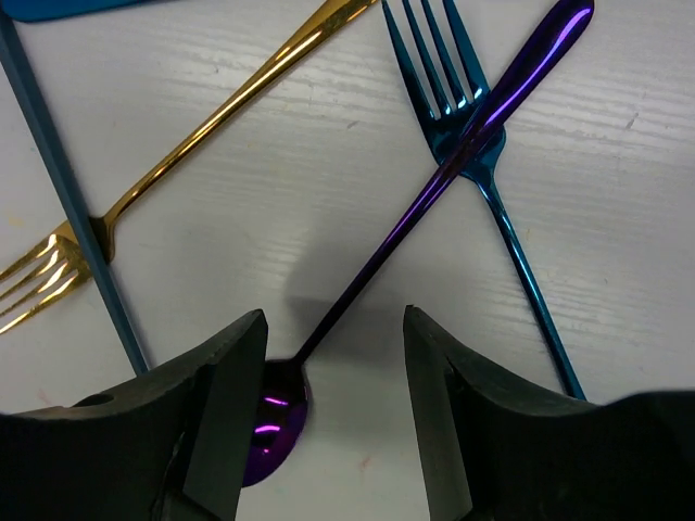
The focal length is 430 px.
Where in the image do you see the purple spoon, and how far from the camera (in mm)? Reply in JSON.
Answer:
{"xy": [434, 185], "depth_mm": 144}

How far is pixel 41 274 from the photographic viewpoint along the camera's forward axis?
7.05 inches

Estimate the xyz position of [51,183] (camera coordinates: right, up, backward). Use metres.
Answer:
(-0.117, 0.031, -0.167)

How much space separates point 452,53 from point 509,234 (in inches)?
2.40

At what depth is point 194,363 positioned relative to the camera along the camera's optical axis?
9.6 cm

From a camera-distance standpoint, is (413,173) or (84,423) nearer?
(84,423)

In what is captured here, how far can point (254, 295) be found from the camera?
16.8cm

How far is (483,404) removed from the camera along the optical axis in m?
0.070

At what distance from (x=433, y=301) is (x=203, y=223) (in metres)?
0.091

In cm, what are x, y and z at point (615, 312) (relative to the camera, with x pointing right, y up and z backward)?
(9.2, -1.7, -14.8)

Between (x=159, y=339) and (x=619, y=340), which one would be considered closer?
(x=619, y=340)

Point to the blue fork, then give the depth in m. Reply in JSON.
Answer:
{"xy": [523, 272], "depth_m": 0.147}

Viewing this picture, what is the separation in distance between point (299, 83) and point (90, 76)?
0.077 metres

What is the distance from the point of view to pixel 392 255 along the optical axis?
0.507 ft

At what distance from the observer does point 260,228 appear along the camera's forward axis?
160 millimetres

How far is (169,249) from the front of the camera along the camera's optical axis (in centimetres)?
16.8

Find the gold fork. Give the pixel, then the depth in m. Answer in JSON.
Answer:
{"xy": [218, 122], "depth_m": 0.149}

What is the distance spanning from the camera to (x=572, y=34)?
12.5 centimetres

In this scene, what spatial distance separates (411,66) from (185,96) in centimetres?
7.9

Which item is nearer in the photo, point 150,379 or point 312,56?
point 150,379
